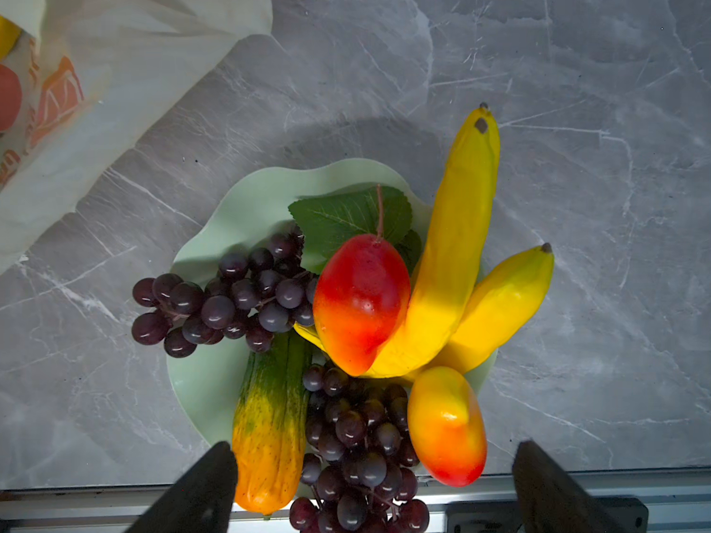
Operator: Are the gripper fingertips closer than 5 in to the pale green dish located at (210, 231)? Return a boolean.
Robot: false
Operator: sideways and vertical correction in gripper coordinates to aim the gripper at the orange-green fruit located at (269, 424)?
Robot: 2.7 in to the left, then 3.3 in down
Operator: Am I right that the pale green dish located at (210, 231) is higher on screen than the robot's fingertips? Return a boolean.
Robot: true
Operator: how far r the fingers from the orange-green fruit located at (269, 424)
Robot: about 5.3 in
